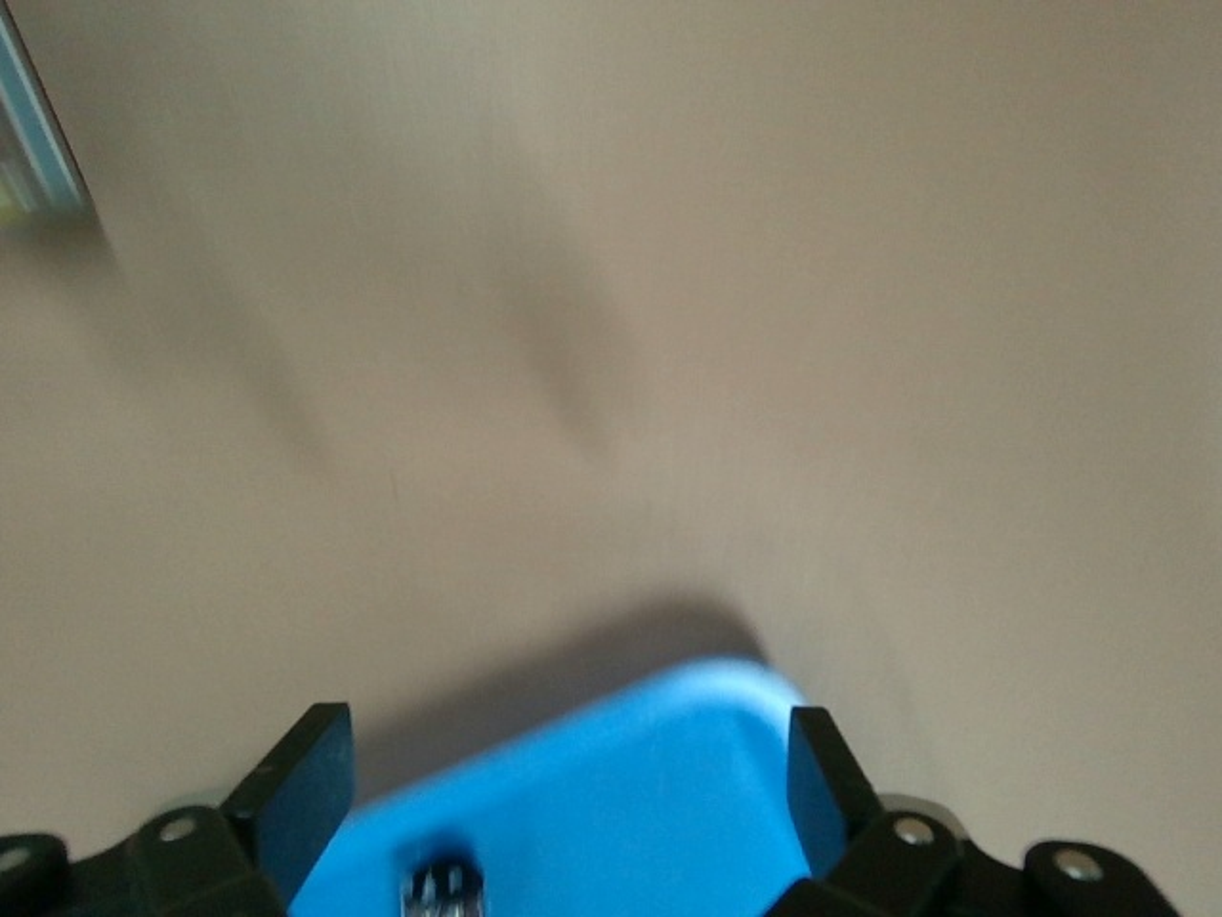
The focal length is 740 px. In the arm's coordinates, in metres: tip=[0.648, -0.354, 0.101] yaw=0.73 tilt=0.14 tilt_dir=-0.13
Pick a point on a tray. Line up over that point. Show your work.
Tray: at (632, 784)
Going straight down, the gripper lands at: (560, 583)
Error right in the image ≈ 0.024 m
Error up in the image ≈ -0.082 m
Image right, in the arm's axes = (cos(yaw), sin(yaw)) = (cos(0.73), sin(0.73)) = (0.745, 0.667)
Image up, in the arm's axes = (-sin(yaw), cos(yaw)) = (-0.667, 0.745)
Move = error right × image right + error up × image up = 0.024 × (0.745, 0.667) + (-0.082) × (-0.667, 0.745) = (0.073, -0.045) m
Goal = tip + move = (0.648, -0.354) + (0.073, -0.045) = (0.721, -0.399) m
Length of the move = √(0.073² + (-0.045)²) = 0.086 m
Lined up before moving (within 0.02 m)? 0.086 ≥ 0.02, so no
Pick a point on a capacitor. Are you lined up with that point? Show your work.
Capacitor: at (438, 891)
Going straight down, the gripper lands at: (560, 583)
Error right in the image ≈ -0.049 m
Error up in the image ≈ -0.107 m
Image right, in the arm's axes = (cos(yaw), sin(yaw)) = (cos(0.73), sin(0.73)) = (0.745, 0.667)
Image up, in the arm's axes = (-sin(yaw), cos(yaw)) = (-0.667, 0.745)
Move = error right × image right + error up × image up = -0.049 × (0.745, 0.667) + (-0.107) × (-0.667, 0.745) = (0.035, -0.112) m
Goal = tip + move = (0.648, -0.354) + (0.035, -0.112) = (0.683, -0.466) m
Length of the move = √(0.035² + (-0.112)²) = 0.117 m
Lined up (within 0.02 m)? 0.117 ≥ 0.02, so no
